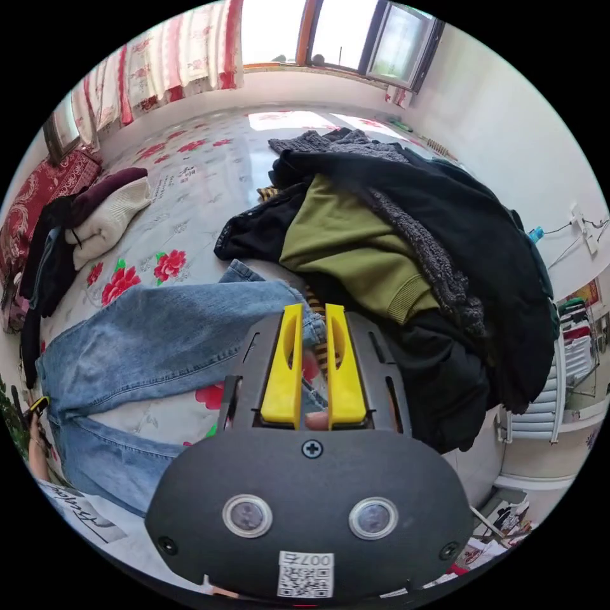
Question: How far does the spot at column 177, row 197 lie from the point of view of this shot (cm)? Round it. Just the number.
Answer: 40

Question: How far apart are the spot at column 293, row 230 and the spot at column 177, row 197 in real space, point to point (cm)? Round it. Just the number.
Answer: 44

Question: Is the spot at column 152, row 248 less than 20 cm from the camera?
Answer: no

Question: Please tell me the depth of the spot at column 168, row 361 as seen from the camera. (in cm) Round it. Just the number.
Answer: 24

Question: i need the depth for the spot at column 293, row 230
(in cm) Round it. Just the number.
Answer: 29

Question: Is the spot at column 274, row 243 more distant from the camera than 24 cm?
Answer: yes

